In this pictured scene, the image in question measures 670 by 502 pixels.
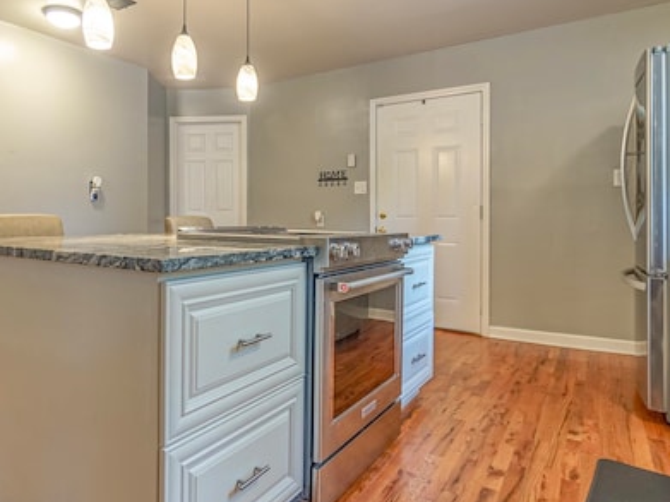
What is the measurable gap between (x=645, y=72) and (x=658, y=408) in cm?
158

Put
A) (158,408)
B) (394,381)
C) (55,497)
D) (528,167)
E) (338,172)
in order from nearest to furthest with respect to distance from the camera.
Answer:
1. (158,408)
2. (55,497)
3. (394,381)
4. (528,167)
5. (338,172)

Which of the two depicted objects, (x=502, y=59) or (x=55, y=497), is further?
(x=502, y=59)

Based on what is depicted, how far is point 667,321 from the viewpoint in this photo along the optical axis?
249 centimetres

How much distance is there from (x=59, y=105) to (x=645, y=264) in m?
3.99

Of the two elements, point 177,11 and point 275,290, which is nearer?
point 275,290

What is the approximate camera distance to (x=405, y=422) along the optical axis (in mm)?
2410

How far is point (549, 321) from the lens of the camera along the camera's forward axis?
395 cm

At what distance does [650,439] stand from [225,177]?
4096 millimetres

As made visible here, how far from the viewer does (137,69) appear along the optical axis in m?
4.20

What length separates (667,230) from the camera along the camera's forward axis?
2.43 m

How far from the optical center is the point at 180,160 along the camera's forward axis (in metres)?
5.11

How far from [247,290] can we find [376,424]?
0.99m

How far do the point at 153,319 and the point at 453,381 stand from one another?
2352 mm

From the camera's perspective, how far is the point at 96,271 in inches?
43.5

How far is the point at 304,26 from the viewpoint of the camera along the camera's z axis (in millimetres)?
3483

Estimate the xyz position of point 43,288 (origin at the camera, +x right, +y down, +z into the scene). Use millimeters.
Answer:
(-788, 104, 1198)

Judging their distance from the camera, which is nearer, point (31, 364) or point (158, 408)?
point (158, 408)

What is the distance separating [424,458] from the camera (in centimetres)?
206

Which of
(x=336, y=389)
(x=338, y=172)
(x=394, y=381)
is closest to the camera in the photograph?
(x=336, y=389)

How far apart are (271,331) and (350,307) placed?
416mm

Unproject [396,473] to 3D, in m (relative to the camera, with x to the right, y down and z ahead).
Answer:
(0.21, 0.83, 1.93)

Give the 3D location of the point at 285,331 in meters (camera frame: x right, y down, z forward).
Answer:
(-0.16, 0.24, 1.43)
